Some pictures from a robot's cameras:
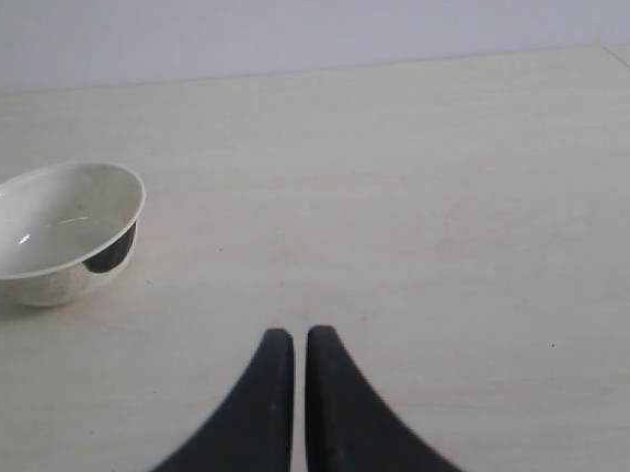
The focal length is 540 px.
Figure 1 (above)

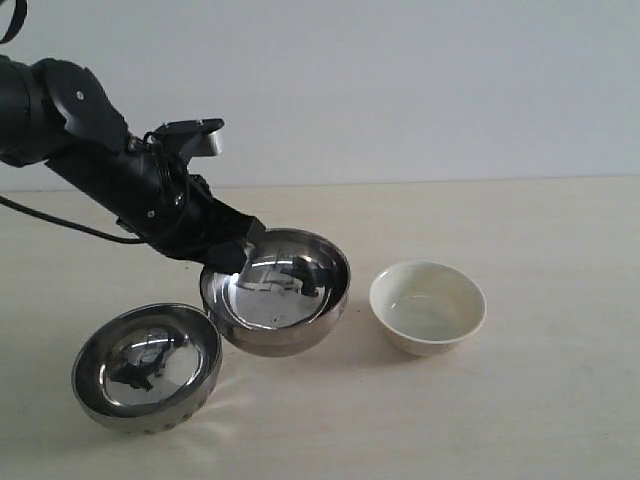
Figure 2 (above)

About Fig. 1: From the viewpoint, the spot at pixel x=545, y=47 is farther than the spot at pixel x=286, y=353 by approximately 57.0 centimetres.
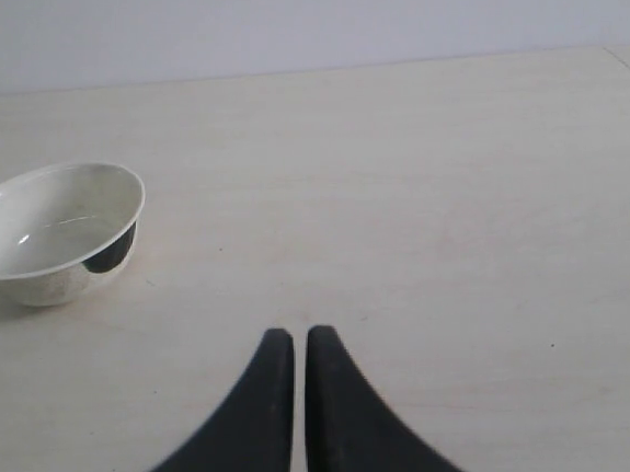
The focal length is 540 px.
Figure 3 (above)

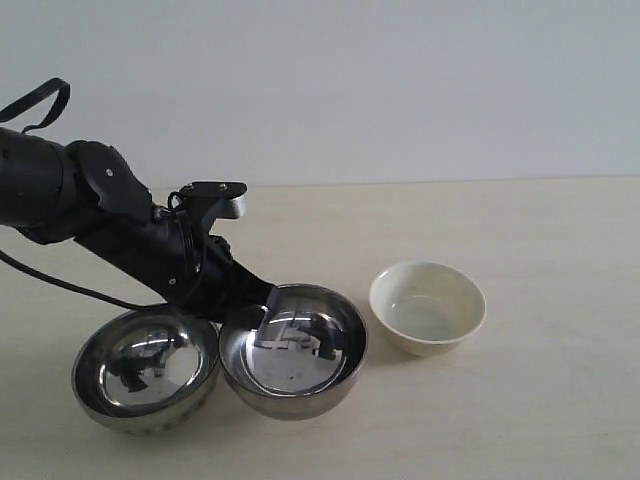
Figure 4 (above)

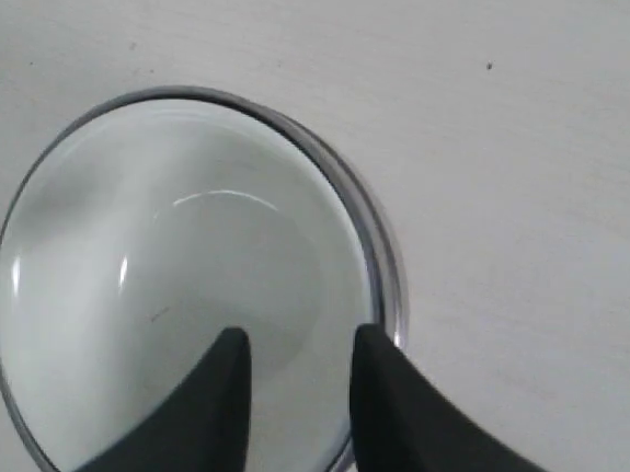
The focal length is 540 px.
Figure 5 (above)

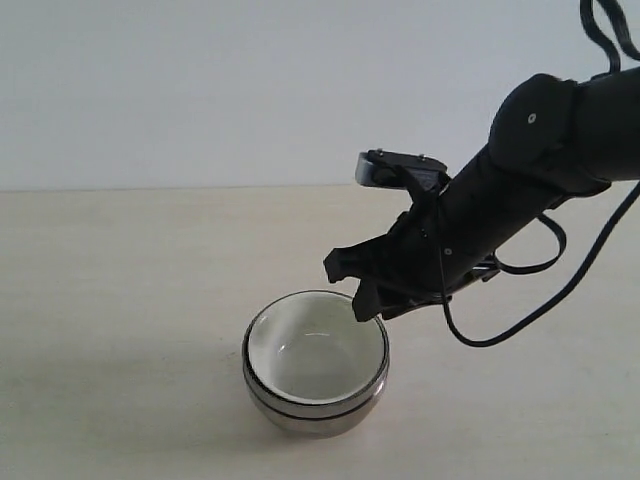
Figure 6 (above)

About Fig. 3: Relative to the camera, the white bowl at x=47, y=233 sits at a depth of 40.6 centimetres.
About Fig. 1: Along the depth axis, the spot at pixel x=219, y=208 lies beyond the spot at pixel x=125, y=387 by 13.3 centimetres.
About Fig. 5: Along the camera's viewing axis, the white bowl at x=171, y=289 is 22.3 centimetres out.
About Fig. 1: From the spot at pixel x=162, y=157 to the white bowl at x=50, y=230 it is 14.2 centimetres.
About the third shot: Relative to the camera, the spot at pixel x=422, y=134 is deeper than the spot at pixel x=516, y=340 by 20.0 centimetres.
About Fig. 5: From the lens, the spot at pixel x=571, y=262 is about 20.1 centimetres away.
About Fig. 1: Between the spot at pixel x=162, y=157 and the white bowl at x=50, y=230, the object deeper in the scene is the spot at pixel x=162, y=157.
